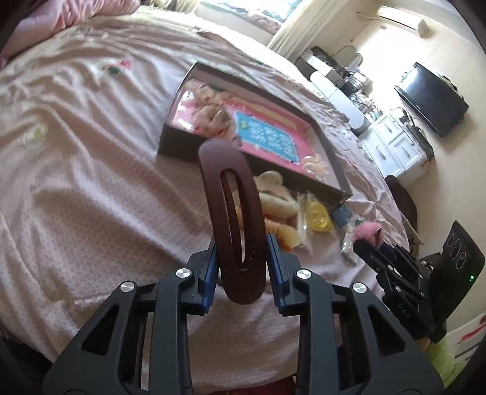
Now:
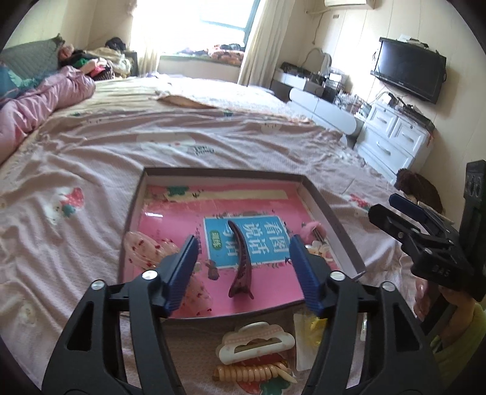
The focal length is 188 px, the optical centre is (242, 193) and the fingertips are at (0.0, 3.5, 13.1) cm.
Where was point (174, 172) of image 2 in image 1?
[217, 74]
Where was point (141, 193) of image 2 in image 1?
[189, 77]
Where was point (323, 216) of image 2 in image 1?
[324, 152]
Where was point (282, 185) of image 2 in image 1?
[295, 119]
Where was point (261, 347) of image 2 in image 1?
[274, 198]
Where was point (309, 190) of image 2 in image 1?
[317, 132]
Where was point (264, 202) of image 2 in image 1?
[280, 123]
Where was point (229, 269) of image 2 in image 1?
[250, 145]
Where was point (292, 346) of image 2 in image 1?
[296, 211]
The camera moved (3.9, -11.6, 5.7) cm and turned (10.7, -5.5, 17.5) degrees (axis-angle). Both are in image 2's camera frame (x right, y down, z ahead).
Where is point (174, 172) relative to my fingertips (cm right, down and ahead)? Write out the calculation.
Match in image 1: (217, 74)
Lens distortion: too large to triangulate
Depth by eye ≈ 29.1 cm
Right of the camera ≈ -11.1 cm
Down from the camera ≈ -3.5 cm
From the fingertips = (right, down, depth) − fingertips = (-11.1, -3.5, 29.1) − (0.0, 3.5, 13.1) = (-11.1, -7.0, 16.0) cm
Would closing now pinch that exact spot? no
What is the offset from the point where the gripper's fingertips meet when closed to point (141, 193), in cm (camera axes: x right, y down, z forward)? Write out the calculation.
Match in image 1: (189, 77)
Lens distortion: too large to triangulate
Depth by eye ≈ 24.9 cm
Right of the camera ≈ -15.0 cm
Down from the camera ≈ 0.0 cm
From the fingertips = (right, down, depth) − fingertips = (-15.0, 0.0, 24.9) − (0.0, 3.5, 13.1) = (-15.0, -3.5, 11.8) cm
Would closing now pinch that exact spot? no
